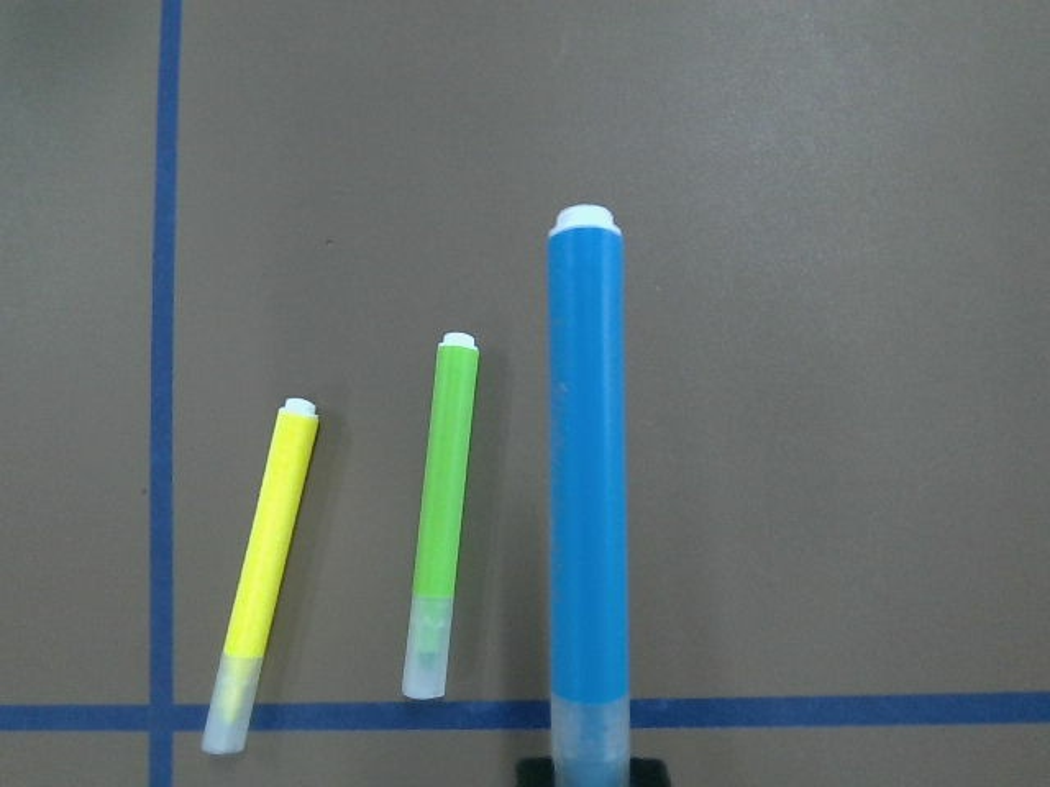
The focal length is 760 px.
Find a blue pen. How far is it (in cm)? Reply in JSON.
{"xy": [584, 246], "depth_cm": 14.9}
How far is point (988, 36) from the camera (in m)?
0.282
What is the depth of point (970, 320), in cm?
26.9
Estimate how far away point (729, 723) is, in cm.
26.2
